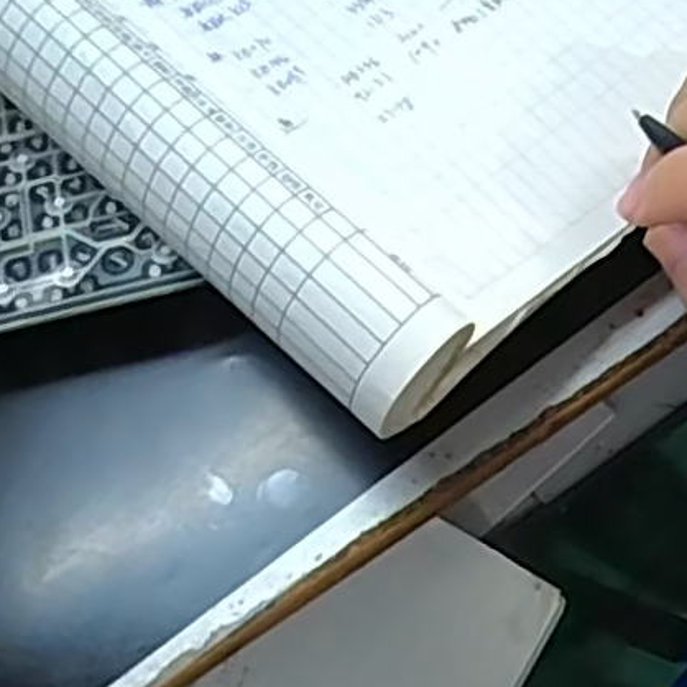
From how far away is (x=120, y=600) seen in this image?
291 millimetres

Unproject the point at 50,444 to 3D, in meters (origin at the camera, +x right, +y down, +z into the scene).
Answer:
(-0.088, 0.031, 0.312)

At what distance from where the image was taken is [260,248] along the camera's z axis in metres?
0.252

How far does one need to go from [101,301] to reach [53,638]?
0.095m

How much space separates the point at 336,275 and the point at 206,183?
0.145 ft

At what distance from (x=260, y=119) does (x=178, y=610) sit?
0.471ft

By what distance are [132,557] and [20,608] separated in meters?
0.033

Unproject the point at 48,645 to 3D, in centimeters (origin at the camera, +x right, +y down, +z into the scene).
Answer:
(-8.1, 8.4, 28.6)

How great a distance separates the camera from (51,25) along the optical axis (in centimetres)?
28.2

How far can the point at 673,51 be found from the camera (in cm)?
30.0

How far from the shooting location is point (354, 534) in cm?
28.0

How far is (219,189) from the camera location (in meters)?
0.257

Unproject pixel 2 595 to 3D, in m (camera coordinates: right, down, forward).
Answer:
(-0.096, 0.072, 0.293)

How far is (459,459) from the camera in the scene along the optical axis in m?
0.286

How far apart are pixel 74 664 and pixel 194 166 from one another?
14.1 cm

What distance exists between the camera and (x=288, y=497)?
29.2 centimetres

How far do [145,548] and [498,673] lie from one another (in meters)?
0.211

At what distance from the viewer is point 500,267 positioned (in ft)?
0.871
